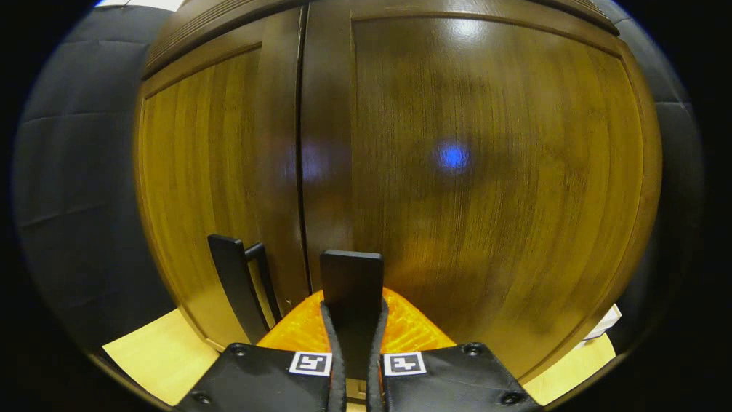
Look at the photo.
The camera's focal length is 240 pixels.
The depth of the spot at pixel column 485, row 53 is 8.8 centimetres.
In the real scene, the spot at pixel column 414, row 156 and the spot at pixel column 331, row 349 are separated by 10.9 centimetres, point to point.
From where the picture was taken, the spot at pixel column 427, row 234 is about 12.5 centimetres away.
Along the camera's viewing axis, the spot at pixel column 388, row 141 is 11.5 centimetres out.
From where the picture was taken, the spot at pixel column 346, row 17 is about 9.6 centimetres away.
